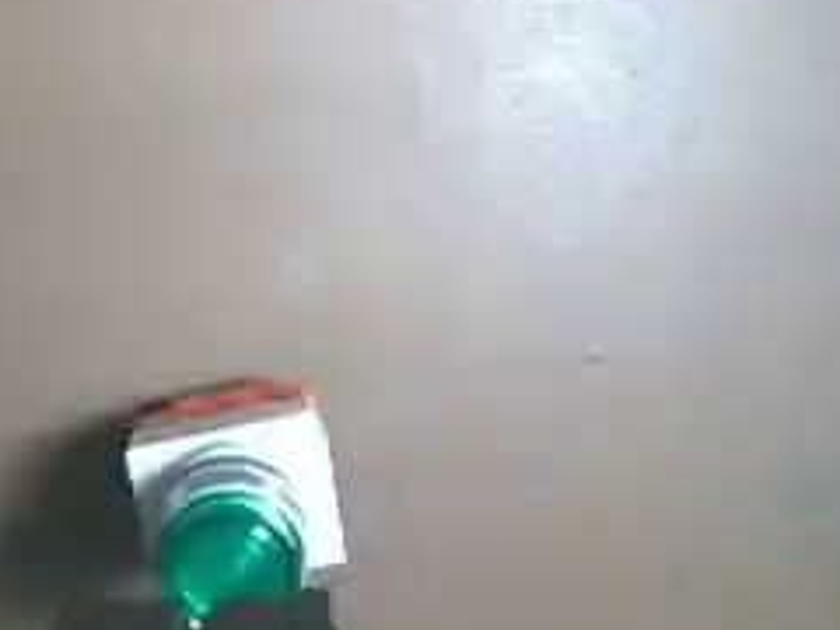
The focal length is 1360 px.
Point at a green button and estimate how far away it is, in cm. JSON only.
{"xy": [229, 544], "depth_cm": 22.1}
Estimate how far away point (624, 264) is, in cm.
29.5
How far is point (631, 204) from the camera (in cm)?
29.3
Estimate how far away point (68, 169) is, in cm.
29.0
